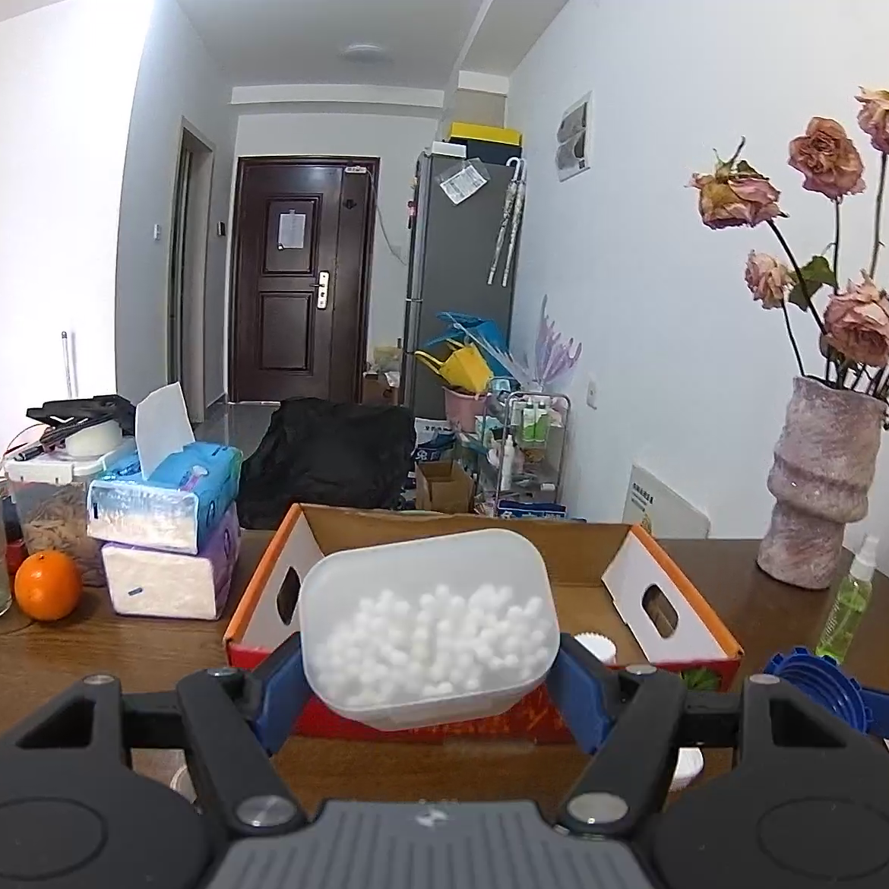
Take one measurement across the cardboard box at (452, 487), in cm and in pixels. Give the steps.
True span ~ 23.1 cm
Opposite edges: (417, 486), (473, 488)
Span in pixels = sqrt((473 - 417)**2 + (488 - 486)**2) = 56 px
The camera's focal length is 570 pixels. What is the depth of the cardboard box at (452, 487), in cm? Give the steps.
Distance = focal length * true span / span in pixels = 570 * 23.1 / 56 = 235.1 cm
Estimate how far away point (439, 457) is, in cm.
272.4
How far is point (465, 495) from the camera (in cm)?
231.9
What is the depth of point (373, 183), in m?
4.01
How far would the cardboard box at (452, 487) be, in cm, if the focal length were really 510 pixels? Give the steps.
Distance = focal length * true span / span in pixels = 510 * 23.1 / 56 = 210.4 cm
